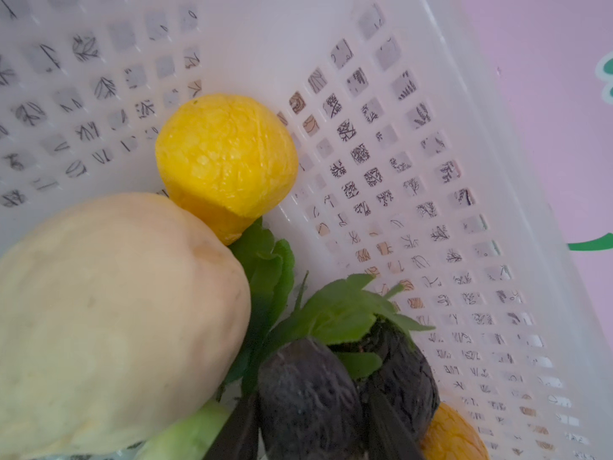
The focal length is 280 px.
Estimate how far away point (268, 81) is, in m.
0.119
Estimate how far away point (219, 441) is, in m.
0.071
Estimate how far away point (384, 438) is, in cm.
7.3
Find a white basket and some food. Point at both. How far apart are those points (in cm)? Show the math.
White basket: at (37, 124), depth ≈ 8.5 cm
Food: at (107, 314), depth ≈ 6.7 cm
Offset across the image ≈ 6.0 cm
Depth offset = 8.5 - 6.7 = 1.8 cm
Total distance = √(offset across the image² + depth offset²) = √(6.0² + 1.8²) = 6.3 cm
